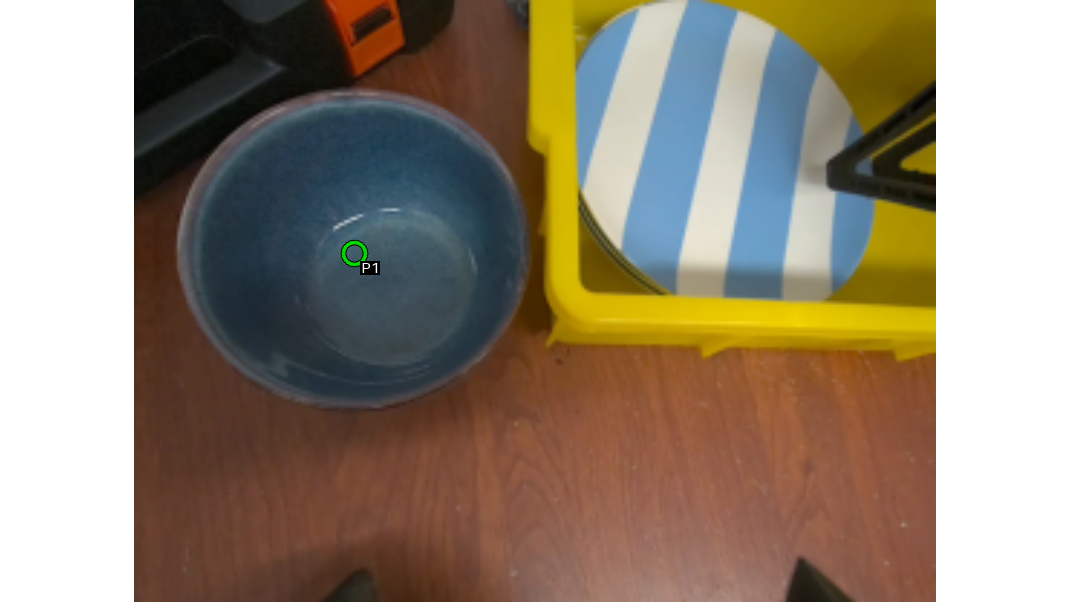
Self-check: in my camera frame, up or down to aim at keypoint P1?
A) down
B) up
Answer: B)
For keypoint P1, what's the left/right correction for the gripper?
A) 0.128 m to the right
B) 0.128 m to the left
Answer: B)
